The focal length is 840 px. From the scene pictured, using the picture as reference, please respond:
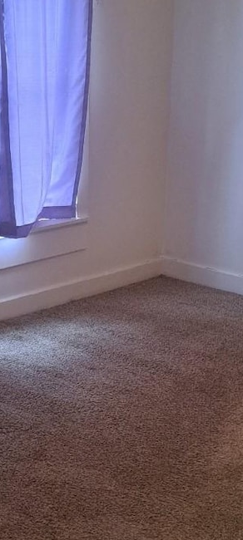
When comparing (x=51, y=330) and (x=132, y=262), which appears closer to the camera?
(x=51, y=330)

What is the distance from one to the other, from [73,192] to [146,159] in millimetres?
682

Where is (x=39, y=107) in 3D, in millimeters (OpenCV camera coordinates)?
(-369, -727, 3817)

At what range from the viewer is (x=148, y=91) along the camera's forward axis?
4.55 meters

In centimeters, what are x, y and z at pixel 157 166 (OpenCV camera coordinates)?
(20, -57, 474)

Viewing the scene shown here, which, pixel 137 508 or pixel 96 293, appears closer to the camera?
pixel 137 508

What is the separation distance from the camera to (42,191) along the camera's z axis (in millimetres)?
3946

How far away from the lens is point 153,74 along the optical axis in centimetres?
456

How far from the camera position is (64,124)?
4012 mm

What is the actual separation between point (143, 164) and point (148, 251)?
511mm

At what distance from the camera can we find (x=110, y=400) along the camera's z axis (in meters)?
3.21

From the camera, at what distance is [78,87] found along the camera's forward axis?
13.2ft

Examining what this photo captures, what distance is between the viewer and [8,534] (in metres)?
2.34

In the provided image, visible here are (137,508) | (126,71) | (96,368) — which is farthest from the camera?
(126,71)

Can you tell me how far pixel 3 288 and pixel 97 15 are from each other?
1.39 m

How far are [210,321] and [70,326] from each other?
695mm

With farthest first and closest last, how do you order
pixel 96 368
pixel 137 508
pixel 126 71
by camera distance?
pixel 126 71 → pixel 96 368 → pixel 137 508

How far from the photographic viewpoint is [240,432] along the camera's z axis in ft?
9.86

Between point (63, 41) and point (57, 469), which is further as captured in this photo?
point (63, 41)

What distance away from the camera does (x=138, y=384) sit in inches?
133

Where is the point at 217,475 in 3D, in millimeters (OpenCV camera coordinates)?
(314, 672, 2715)

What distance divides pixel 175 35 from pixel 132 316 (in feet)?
5.13

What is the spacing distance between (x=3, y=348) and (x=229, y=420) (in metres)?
1.12
